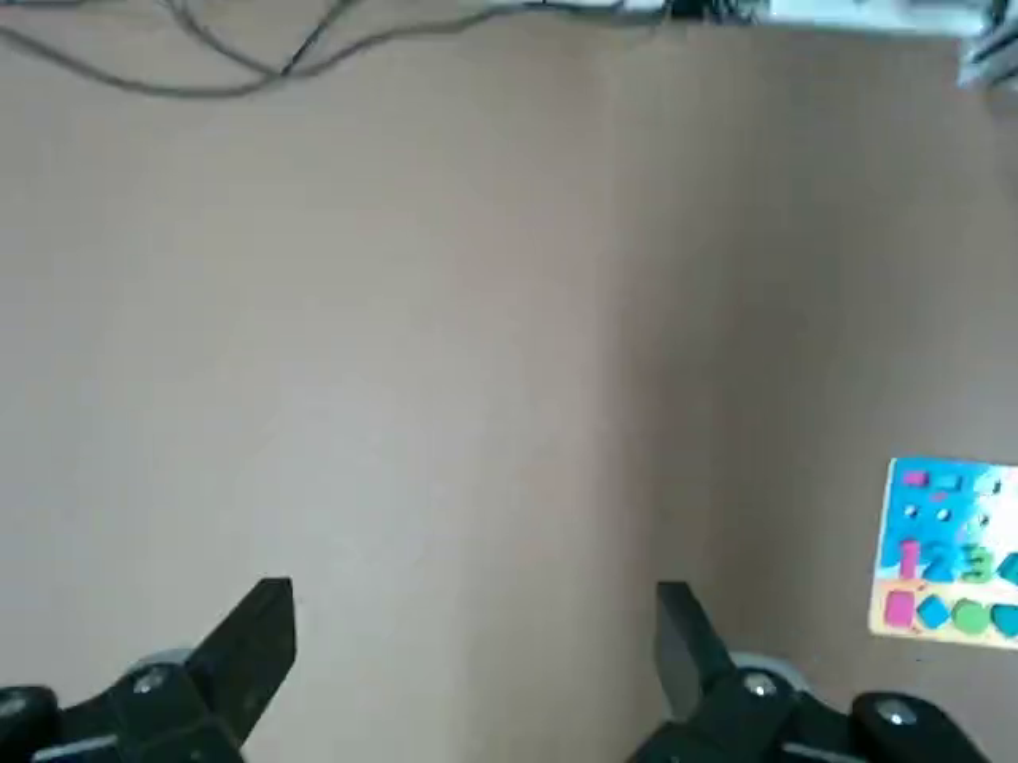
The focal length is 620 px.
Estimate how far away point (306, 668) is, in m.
0.628
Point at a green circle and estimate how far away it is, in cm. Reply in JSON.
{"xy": [971, 615], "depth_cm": 60.9}
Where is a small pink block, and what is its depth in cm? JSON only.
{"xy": [899, 608], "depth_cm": 61.0}
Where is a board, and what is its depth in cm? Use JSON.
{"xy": [945, 571], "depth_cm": 60.7}
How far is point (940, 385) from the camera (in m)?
0.601
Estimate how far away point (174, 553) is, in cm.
62.5
